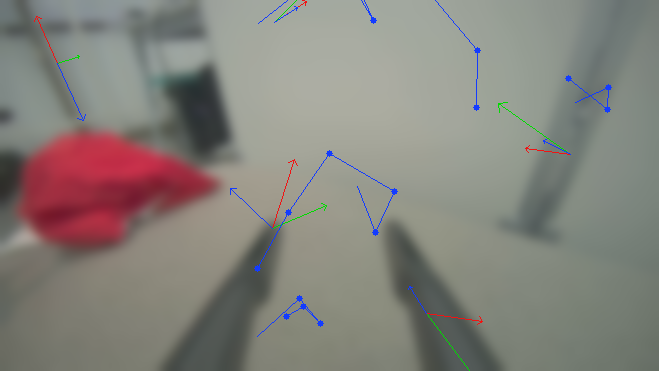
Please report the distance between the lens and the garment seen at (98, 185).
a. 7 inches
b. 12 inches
b
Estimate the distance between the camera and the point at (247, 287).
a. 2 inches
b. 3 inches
b
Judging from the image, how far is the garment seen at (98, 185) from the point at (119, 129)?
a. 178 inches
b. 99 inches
b
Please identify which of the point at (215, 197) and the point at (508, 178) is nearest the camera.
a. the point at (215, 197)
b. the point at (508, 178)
a
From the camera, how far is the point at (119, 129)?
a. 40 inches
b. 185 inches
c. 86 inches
c
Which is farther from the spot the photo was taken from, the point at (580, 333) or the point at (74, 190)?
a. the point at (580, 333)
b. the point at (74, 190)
b
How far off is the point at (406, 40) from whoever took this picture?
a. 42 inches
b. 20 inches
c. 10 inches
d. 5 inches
b
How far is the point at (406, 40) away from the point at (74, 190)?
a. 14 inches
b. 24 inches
b
